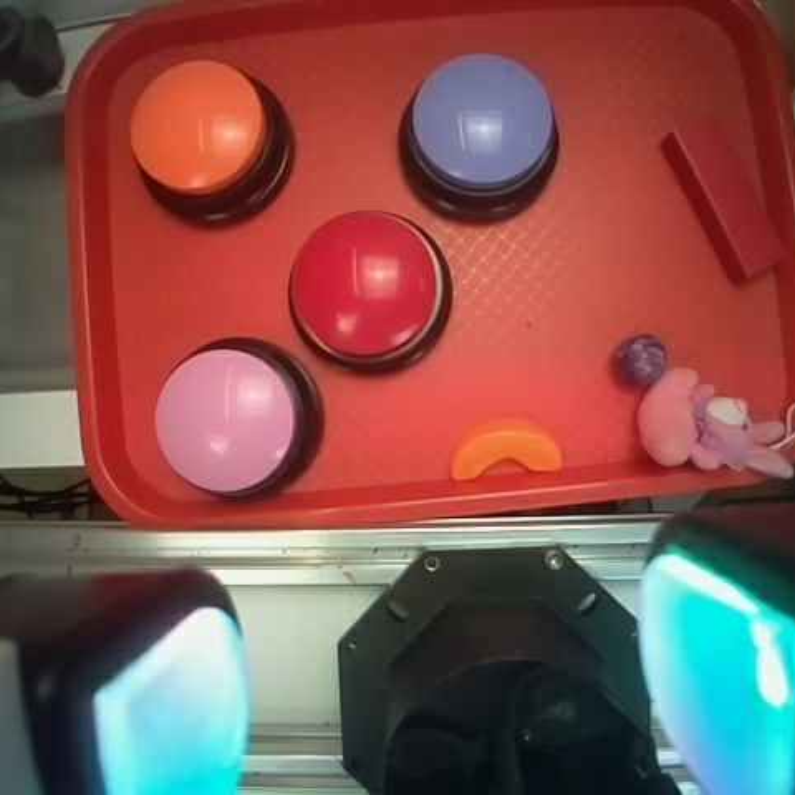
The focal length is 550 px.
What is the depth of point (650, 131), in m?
0.31
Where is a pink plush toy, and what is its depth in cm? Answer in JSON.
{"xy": [699, 424], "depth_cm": 27.6}
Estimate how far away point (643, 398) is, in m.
0.30
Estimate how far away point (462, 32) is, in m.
0.30
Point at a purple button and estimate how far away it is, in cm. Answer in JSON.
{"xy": [479, 120], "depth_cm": 26.9}
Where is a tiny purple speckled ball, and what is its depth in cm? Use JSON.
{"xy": [640, 358], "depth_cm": 27.8}
